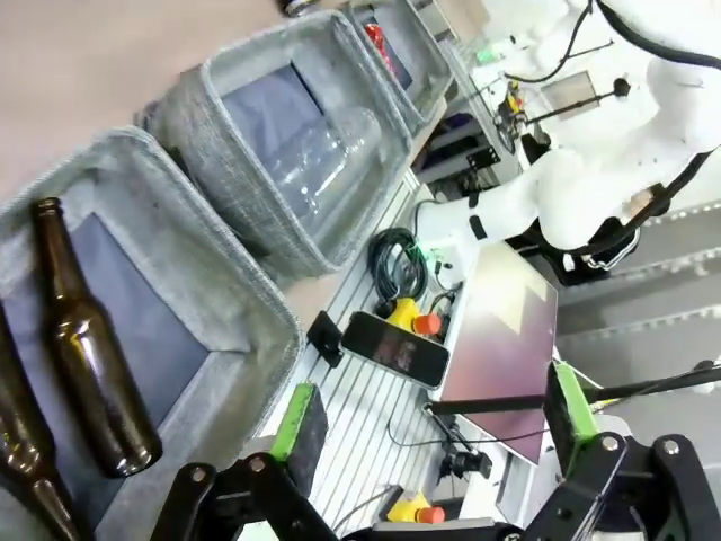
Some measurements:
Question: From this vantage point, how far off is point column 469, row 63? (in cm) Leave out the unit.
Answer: 167.6

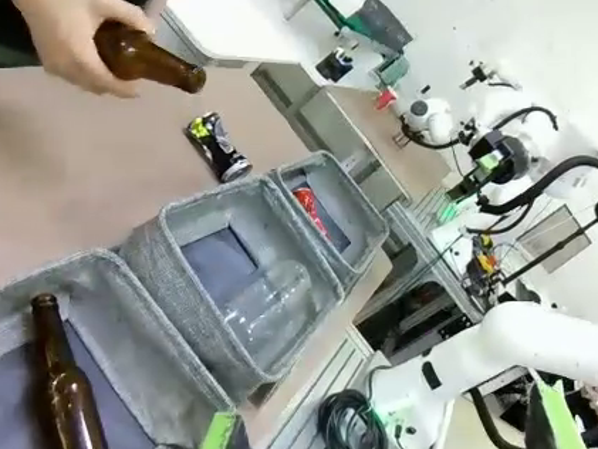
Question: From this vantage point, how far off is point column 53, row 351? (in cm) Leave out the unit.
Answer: 39.1

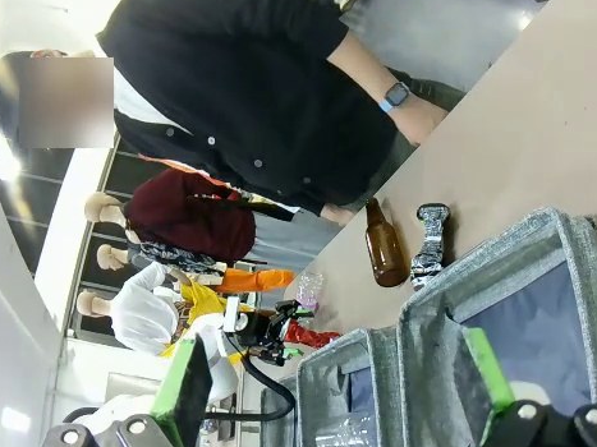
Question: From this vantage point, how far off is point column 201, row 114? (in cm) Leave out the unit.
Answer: 84.0

